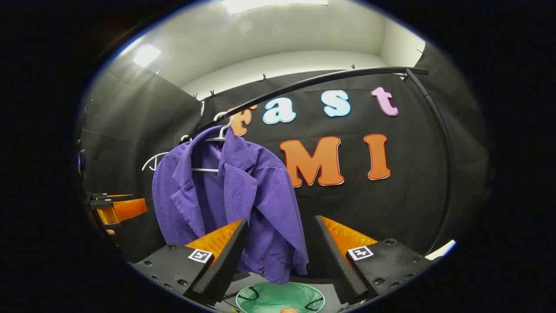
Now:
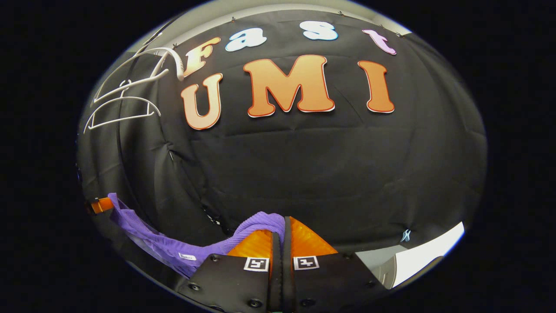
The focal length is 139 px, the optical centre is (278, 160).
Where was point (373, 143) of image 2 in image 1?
[372, 202]
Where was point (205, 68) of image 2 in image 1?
[247, 136]
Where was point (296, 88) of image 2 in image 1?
[318, 167]
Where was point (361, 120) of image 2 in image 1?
[363, 187]
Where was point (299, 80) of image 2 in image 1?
[320, 160]
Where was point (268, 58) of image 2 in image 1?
[298, 138]
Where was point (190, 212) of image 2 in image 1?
hidden
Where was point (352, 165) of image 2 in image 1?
[355, 219]
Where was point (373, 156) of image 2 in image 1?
[372, 211]
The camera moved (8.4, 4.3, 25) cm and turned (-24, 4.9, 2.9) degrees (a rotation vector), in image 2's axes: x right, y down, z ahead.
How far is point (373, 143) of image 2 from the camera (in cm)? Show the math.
In image 1: (372, 202)
Lens distortion: too large to triangulate
Depth by eye ≈ 51.3 cm
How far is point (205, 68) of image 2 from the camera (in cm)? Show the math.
In image 1: (247, 136)
Lens distortion: too large to triangulate
Depth by eye ≈ 51.8 cm
